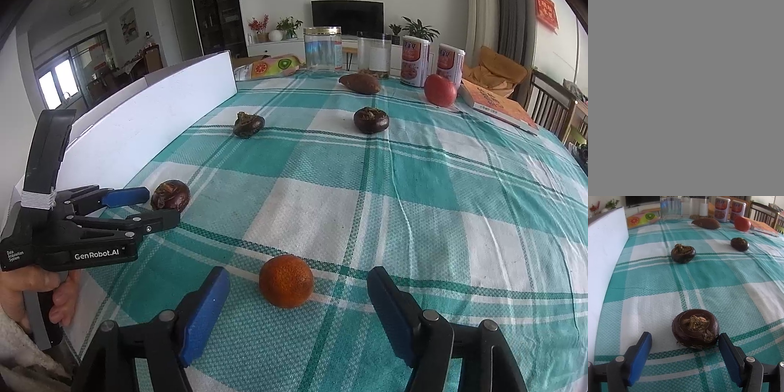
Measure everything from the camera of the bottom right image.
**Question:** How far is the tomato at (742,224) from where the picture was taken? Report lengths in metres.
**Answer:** 0.376

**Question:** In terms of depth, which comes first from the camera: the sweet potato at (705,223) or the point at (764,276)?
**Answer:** point at (764,276)

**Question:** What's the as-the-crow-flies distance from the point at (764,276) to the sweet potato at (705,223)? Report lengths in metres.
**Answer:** 0.261

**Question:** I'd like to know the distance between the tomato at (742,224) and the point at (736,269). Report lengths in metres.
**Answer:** 0.307

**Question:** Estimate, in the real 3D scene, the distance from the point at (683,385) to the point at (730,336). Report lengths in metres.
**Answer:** 0.070

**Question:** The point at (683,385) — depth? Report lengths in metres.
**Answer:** 0.086

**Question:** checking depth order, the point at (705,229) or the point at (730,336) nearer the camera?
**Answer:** point at (730,336)

